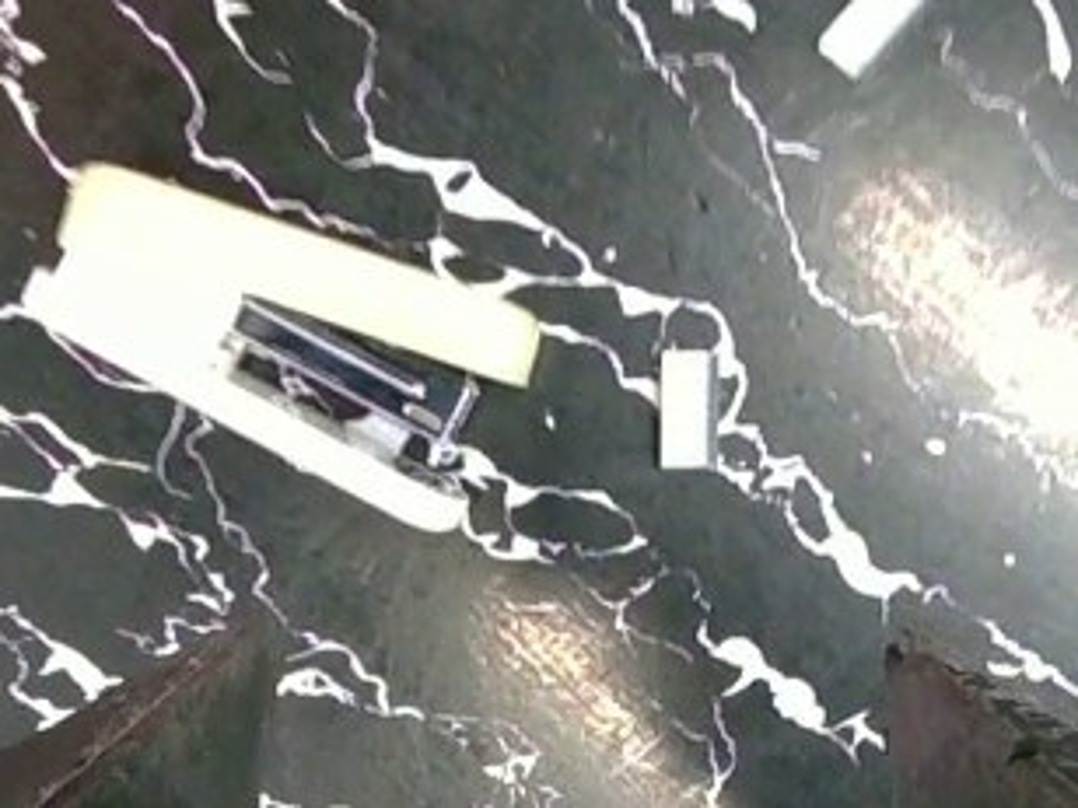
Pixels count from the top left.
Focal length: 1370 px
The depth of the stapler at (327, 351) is 29.4cm.
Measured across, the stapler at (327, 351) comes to 4.5cm.
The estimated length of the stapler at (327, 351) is 9.3cm.
